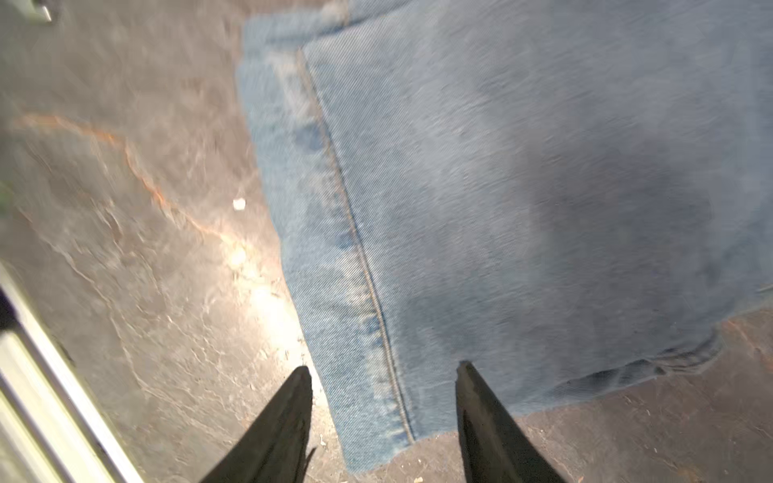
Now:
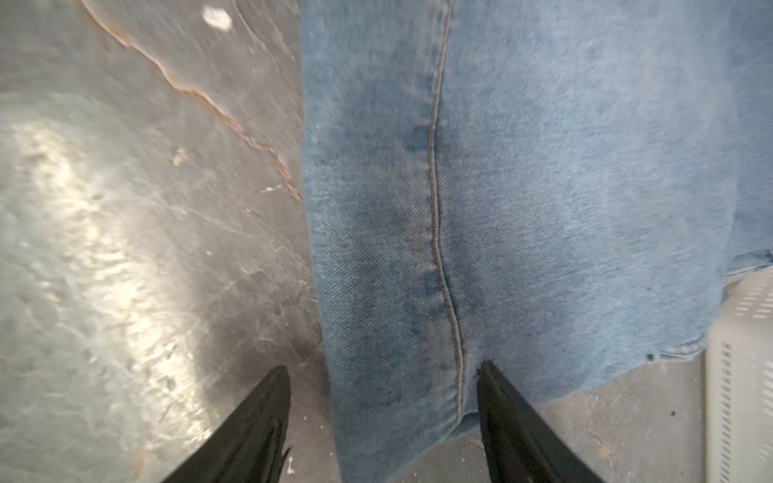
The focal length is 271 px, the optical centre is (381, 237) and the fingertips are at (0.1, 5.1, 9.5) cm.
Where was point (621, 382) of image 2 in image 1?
[693, 395]
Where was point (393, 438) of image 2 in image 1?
[358, 434]
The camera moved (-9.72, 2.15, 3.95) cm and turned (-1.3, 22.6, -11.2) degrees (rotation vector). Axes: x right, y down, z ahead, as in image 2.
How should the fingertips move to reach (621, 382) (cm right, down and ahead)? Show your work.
In image 1: (693, 395)
Lens distortion: small
Corrected for the turn = (693, 395) rotated by (1.3, -22.6, 11.2) degrees = (491, 382)
Shift in x = 491 − 621 = -130 px
Pixels from centre = 491 − 381 = 110 px
Depth = (focal length × move right − pixels from centre × move ahead) ÷ shift = (271 × (-9.72) − 110 × 3.95) ÷ (-130) = (-2634.12 − 434.5) ÷ (-130) = -3068.62 ÷ (-130) = 23.6 cm
Right of the camera ≈ 21.0 cm
Down from the camera ≈ 11.9 cm
From the fingertips = (right, down, depth) − fingertips = (21.0, 11.9, 23.6) − (0.1, 5.1, 9.5) = (20.9, 6.8, 14.1) cm
Is that point where the fingertips would close? no
